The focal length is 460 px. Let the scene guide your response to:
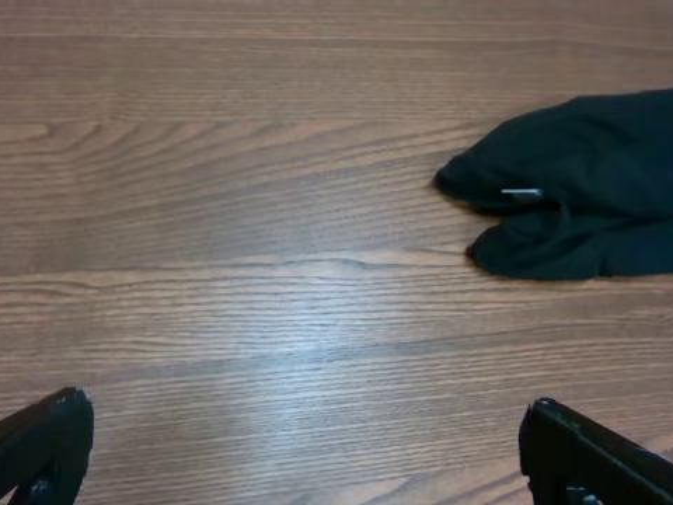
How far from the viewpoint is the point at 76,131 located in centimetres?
34.3

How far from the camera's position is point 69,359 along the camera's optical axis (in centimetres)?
28.7

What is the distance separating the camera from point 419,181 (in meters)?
0.39

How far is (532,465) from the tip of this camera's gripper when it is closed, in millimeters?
47

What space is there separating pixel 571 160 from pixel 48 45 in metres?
0.44

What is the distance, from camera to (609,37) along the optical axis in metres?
0.51

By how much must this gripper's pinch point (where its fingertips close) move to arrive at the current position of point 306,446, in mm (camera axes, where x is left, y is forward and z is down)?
(14, 206, 95)

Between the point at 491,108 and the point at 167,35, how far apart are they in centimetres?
30.2

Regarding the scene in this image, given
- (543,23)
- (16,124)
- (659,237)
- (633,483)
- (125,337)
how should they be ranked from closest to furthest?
(633,483) < (125,337) < (16,124) < (659,237) < (543,23)

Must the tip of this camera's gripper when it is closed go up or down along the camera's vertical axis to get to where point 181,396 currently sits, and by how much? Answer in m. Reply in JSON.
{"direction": "down", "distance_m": 0.061}

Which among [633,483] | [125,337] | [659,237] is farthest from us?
[659,237]

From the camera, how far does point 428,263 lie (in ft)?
1.20

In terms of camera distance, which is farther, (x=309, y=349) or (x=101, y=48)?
(x=101, y=48)

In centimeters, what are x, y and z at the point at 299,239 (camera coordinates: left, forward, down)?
(2.9, 35.0, -1.0)

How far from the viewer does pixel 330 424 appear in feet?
1.01

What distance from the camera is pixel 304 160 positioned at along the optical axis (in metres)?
0.38

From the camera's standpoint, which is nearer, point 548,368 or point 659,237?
point 548,368

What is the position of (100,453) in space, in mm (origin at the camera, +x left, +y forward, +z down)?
(147, 273, 125)

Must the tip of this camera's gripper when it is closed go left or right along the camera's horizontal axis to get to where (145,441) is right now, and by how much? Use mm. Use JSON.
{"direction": "left", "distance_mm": 115}

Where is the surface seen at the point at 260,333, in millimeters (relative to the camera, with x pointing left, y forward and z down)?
(54, 320, 57)

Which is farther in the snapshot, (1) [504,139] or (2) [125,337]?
(1) [504,139]

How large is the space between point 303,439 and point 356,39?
35.3cm

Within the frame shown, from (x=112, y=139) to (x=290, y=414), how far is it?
24.9 centimetres

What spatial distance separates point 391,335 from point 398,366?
0.89 inches

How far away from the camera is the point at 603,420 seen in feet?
1.15

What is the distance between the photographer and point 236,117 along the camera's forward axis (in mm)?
376

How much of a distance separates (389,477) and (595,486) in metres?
0.26
